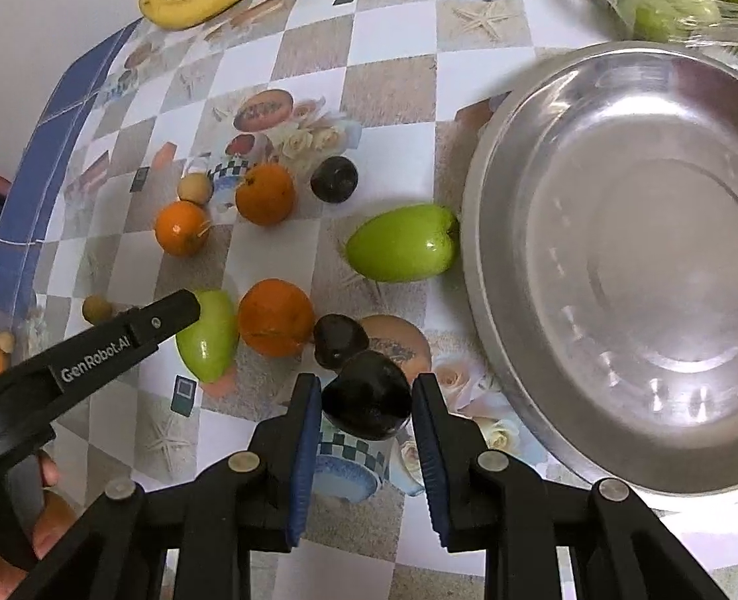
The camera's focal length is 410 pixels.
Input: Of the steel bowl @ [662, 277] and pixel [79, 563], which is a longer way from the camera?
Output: The steel bowl @ [662, 277]
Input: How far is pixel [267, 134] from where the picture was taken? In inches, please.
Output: About 10.6 in
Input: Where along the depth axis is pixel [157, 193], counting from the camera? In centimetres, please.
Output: About 30.0 cm
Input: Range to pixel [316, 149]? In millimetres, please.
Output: About 251 mm
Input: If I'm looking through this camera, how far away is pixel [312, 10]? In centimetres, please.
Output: About 29.2 cm
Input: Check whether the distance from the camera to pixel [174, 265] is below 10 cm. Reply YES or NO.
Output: NO
